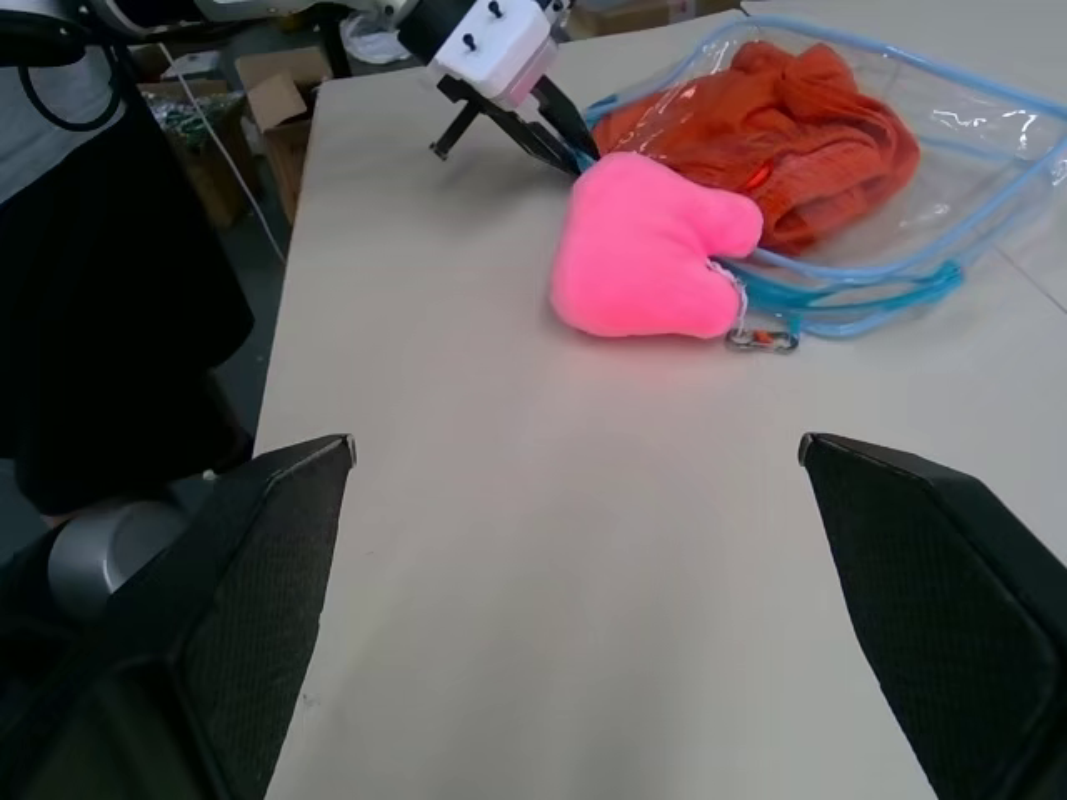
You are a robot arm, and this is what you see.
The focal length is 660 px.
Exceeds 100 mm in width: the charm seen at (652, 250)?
No.
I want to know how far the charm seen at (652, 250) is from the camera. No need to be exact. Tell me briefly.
Looks like 296 mm.
